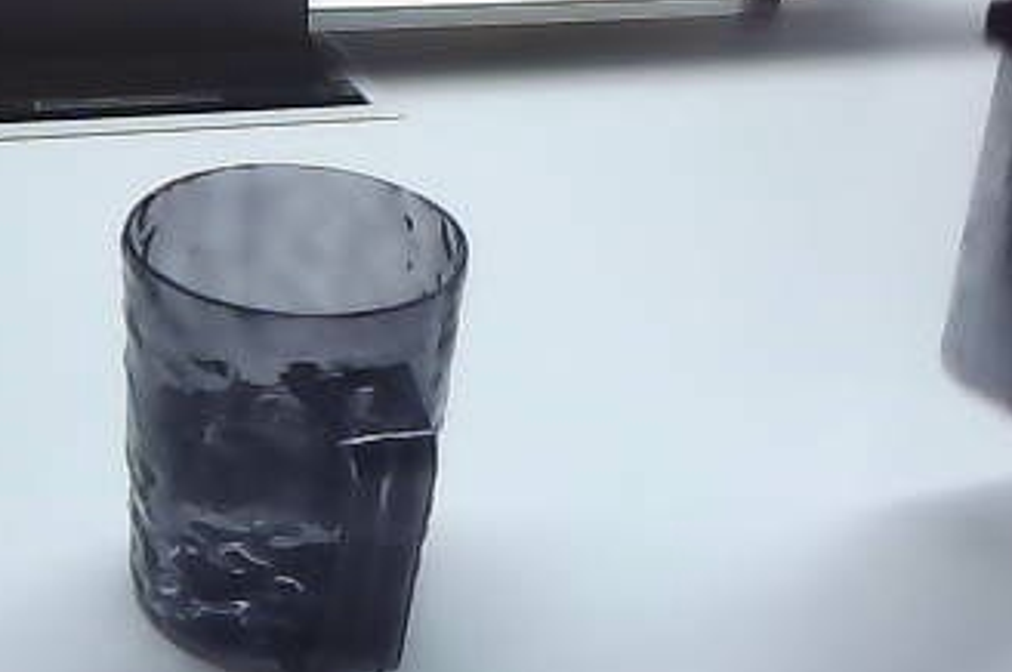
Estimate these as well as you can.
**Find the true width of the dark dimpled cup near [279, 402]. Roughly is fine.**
3 inches

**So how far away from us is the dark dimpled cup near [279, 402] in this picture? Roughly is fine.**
11 inches

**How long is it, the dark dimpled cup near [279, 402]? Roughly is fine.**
5 inches

